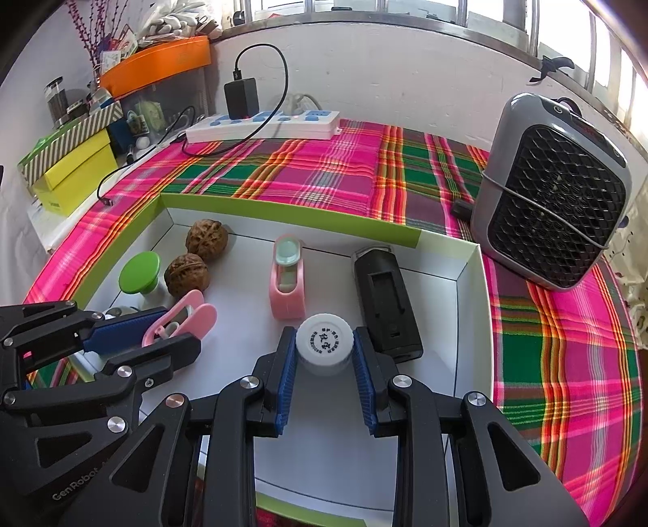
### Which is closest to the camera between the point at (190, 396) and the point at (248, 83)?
The point at (190, 396).

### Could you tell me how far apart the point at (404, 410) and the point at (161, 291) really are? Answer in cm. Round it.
16 cm.

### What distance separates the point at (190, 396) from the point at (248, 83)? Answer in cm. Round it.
39 cm.

